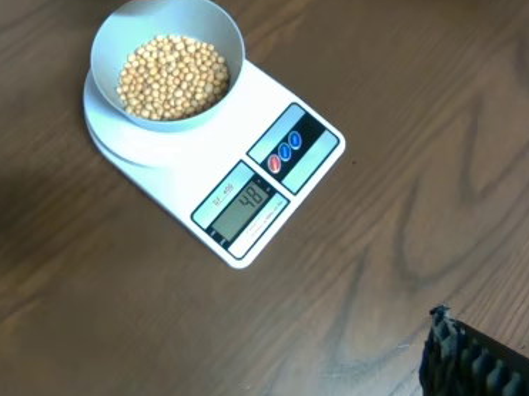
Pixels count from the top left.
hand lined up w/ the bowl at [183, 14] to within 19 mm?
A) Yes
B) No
B)
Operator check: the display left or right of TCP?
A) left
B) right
B)
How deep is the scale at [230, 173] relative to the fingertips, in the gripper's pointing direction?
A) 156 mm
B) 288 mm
B)
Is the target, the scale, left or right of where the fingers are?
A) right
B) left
A)
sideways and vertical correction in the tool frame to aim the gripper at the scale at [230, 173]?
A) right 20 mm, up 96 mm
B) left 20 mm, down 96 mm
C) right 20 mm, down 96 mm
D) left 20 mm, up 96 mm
C)
